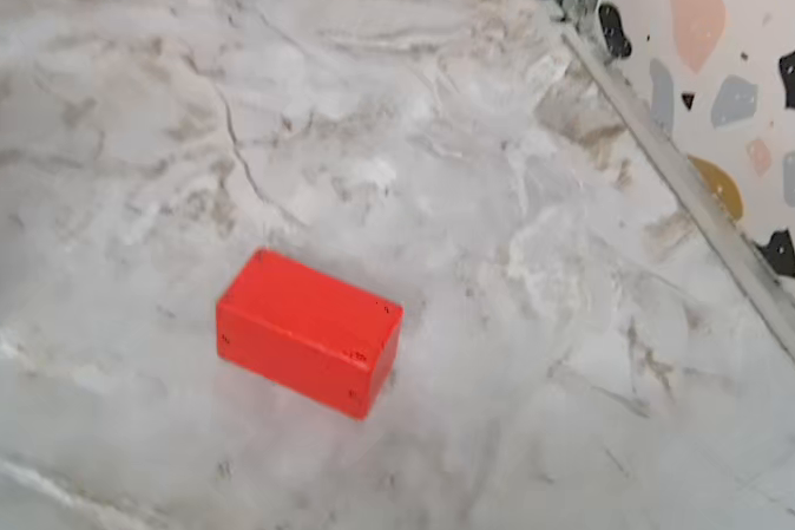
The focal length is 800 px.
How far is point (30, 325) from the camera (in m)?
0.283
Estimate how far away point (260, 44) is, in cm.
43.2
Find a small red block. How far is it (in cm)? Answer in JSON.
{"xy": [309, 328], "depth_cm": 26.7}
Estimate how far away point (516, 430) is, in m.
0.284
